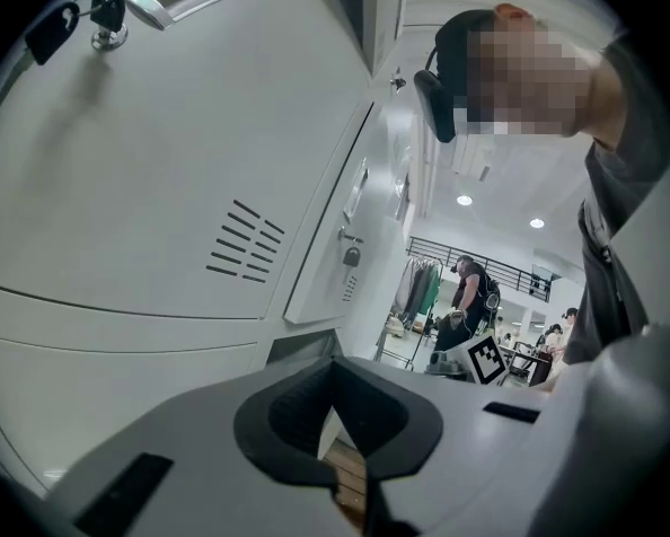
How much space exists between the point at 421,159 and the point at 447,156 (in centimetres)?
67.7

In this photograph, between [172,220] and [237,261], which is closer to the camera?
[172,220]

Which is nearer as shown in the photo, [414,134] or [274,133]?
[274,133]

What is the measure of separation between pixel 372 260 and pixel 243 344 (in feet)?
1.365

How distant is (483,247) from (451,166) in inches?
120.63

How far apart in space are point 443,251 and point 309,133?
6.669m

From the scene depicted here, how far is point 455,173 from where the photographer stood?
12.281 ft

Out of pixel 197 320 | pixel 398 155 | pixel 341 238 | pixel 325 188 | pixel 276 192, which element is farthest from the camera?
pixel 398 155

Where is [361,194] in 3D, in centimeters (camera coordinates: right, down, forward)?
(4.6, -12.7, 28.2)

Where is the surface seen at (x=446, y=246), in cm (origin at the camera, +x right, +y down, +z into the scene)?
(387.2, -77.9, 541.4)

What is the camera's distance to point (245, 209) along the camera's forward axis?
12.9cm

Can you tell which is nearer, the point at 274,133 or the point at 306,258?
the point at 274,133

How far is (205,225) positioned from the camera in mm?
104

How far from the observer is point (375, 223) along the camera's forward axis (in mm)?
421

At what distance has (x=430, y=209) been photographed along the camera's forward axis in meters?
5.393

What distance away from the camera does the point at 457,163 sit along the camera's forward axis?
3.460 m

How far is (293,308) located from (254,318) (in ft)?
0.198

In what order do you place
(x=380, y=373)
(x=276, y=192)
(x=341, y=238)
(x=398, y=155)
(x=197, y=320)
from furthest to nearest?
(x=398, y=155)
(x=341, y=238)
(x=276, y=192)
(x=197, y=320)
(x=380, y=373)

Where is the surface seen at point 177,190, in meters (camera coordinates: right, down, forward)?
(-0.099, -0.051, 0.079)

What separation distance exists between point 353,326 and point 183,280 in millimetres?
488

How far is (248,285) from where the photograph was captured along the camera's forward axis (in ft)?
0.507

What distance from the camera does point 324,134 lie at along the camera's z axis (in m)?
0.179

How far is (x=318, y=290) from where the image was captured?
250mm
